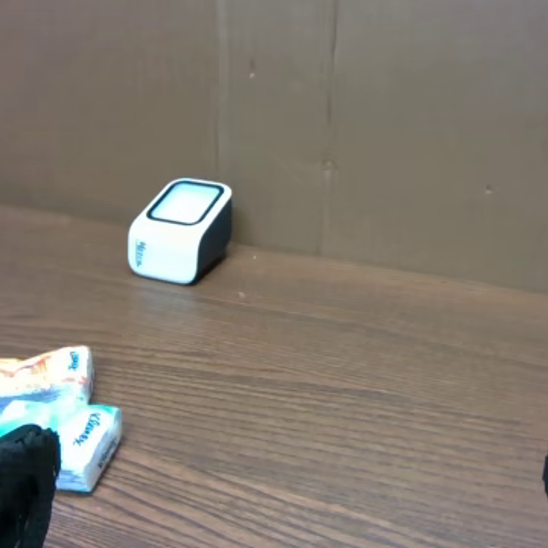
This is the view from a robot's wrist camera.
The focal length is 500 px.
(1) distance from fingertips to the teal packet seen at <84, 425>? Roughly is fine.
Solution: Around 0.27 m
